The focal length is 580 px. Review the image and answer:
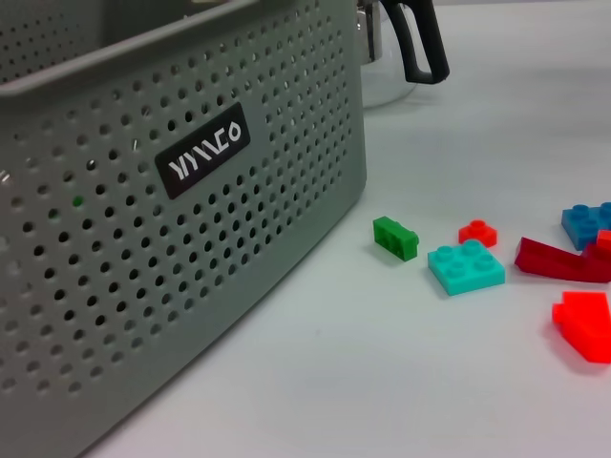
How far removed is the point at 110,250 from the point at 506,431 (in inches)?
6.93

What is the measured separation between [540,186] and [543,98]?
16.8 cm

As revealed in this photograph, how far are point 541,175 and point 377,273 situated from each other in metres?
0.15

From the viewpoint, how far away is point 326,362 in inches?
11.30

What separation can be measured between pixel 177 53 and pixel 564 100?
0.40m

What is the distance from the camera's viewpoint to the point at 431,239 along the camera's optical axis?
1.197ft

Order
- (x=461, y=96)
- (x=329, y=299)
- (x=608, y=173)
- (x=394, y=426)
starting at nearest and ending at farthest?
(x=394, y=426), (x=329, y=299), (x=608, y=173), (x=461, y=96)

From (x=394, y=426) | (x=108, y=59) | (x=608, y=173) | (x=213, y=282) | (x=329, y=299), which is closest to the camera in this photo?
(x=108, y=59)

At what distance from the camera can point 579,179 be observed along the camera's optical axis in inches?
15.66

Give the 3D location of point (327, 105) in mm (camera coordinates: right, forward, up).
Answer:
(17, 345, 76)

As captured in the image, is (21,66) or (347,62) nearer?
(347,62)

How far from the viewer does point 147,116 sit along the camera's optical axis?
23.6 centimetres

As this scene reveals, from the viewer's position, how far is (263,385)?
28.2 centimetres

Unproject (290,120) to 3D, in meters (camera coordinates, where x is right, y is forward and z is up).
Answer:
(-0.005, 0.316, 0.061)

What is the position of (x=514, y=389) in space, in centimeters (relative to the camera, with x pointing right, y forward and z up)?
(9.3, 25.4, -6.8)

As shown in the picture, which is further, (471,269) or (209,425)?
(471,269)

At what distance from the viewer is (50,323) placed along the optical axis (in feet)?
0.73

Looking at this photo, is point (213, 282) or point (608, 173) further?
point (608, 173)

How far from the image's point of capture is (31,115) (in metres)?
0.20

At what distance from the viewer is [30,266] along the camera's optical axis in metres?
0.21

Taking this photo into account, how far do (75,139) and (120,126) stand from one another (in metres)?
0.02

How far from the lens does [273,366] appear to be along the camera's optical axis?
0.954 feet

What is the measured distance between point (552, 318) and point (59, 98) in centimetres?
24.0
